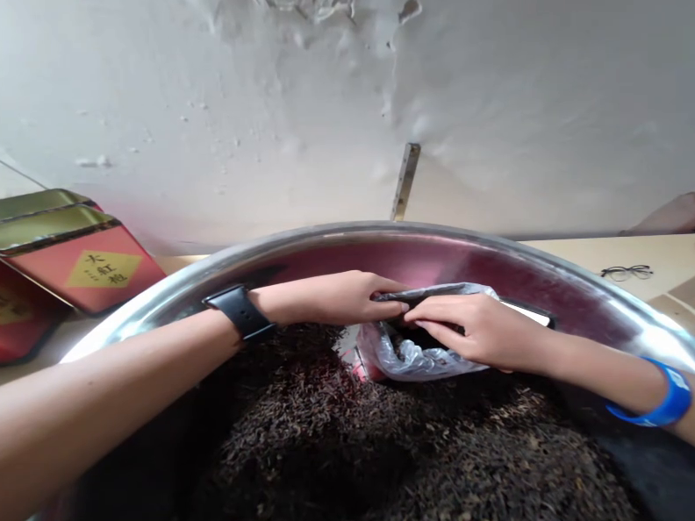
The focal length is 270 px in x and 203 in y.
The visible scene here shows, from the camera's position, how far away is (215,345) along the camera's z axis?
195 millimetres

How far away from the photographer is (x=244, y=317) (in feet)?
0.671

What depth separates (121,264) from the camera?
1.577 feet

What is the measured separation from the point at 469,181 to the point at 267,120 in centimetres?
41.8

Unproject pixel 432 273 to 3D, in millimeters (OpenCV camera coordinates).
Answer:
(152, 32, 473)

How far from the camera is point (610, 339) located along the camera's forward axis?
11.85 inches

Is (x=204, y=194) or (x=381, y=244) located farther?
(x=204, y=194)

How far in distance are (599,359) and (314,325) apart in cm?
36.8

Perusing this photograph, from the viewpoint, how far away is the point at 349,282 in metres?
0.255

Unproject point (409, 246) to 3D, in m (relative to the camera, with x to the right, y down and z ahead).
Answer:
(0.101, -0.029, 0.436)

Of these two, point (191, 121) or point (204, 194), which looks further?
point (204, 194)

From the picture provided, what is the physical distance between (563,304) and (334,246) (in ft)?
1.148

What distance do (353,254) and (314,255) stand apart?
5.9 cm

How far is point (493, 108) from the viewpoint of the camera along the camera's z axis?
0.490m

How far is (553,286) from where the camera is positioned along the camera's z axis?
35.9cm

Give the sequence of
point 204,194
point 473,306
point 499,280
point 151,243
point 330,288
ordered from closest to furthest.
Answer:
point 473,306 < point 330,288 < point 499,280 < point 204,194 < point 151,243

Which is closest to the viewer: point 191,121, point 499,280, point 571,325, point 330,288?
point 330,288

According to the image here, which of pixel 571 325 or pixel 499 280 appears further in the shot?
pixel 499 280

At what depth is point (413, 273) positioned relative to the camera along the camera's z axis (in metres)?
0.472

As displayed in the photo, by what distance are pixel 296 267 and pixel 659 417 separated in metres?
0.404

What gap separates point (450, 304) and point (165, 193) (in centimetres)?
59.4

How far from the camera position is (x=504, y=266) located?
0.411m

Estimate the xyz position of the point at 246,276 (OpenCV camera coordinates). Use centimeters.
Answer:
(-13.1, 3.0, 38.3)
